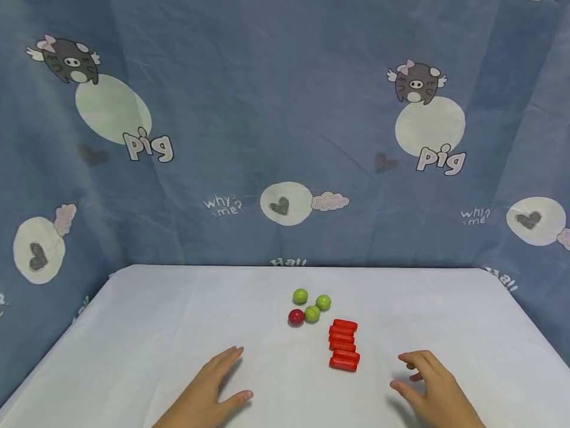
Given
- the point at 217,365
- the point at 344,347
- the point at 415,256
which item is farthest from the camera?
the point at 415,256

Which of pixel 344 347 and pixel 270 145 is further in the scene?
pixel 270 145

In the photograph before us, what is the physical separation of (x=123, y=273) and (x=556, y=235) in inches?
40.50

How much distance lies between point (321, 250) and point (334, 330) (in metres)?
0.249

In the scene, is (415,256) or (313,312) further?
(415,256)

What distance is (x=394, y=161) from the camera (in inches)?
24.15

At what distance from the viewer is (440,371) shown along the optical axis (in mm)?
416

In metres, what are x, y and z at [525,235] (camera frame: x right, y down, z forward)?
(0.577, 0.057, 0.616)

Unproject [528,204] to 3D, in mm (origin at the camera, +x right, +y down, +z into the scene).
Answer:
(575, -24, 606)

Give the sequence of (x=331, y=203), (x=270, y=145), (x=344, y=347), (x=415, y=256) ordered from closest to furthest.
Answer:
(x=344, y=347), (x=270, y=145), (x=331, y=203), (x=415, y=256)

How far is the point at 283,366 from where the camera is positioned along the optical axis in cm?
54.4

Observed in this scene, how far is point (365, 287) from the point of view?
27.96 inches

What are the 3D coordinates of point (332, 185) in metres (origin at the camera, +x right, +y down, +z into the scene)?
(0.113, -0.074, 0.667)

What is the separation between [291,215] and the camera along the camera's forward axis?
27.80 inches

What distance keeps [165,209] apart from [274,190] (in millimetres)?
265

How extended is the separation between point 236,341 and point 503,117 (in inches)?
28.90

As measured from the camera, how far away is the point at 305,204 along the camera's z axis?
0.691 m

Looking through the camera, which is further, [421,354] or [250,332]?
[250,332]

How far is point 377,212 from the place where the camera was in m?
0.701

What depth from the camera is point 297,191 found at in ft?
2.178

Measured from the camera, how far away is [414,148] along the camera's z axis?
58.3 cm

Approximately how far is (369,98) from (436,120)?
0.139 metres

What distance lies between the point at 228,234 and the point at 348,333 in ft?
1.251
